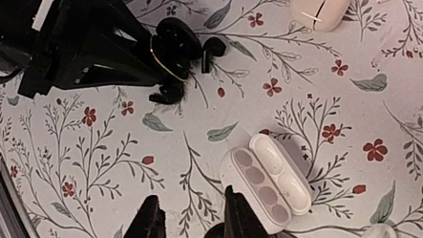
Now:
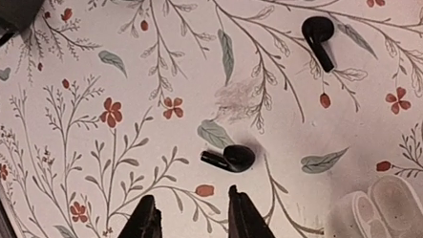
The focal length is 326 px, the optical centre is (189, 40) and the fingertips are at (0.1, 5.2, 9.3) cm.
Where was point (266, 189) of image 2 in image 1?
[186, 155]
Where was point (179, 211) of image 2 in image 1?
[132, 177]
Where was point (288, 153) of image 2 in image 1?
[199, 129]
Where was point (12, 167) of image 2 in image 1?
[21, 166]
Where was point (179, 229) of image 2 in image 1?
[132, 190]
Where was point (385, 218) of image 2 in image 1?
[264, 166]
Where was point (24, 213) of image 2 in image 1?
[29, 199]
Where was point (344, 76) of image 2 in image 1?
[233, 75]
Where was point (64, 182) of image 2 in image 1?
[58, 169]
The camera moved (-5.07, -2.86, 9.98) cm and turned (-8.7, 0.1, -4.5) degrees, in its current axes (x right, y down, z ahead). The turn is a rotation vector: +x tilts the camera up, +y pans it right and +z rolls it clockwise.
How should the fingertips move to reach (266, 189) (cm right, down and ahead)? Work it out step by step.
Same point in image 1: (186, 155)
Lens distortion: too large to triangulate
Estimated depth ≈ 16.1 cm
Right of the camera ≈ 4.2 cm
Down from the camera ≈ 8.1 cm
Offset = (right, down, depth) - fingertips = (4.2, 8.1, 16.1) - (0.1, 5.2, 9.3) = (4.1, 2.9, 6.8) cm
If I closed now, would that point be between the fingertips? no
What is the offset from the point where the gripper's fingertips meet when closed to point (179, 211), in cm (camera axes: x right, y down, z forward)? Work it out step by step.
Same point in image 1: (132, 177)
Lens distortion: large, but it has little effect on this depth
Without the rotation = (132, 177) rotated by (8.7, -0.1, 4.5) degrees = (126, 117)
Parallax in y = 117 - 211 = -94 px
Pixels from centre = 117 - 40 = 77 px
Depth = (focal length × move down - pixels from centre × move ahead) / parallax = (326 × (-2.86) - 77 × 9.98) / (-94) = (-932.36 - 768.46) / (-94) = -1700.82 / (-94) = 18.1 cm
Right of the camera ≈ -0.6 cm
Down from the camera ≈ 10.5 cm
Offset = (right, down, depth) - fingertips = (-0.6, 10.5, 18.1) - (0.1, 5.2, 9.3) = (-0.7, 5.3, 8.8) cm
If I closed now, would that point be between the fingertips? no
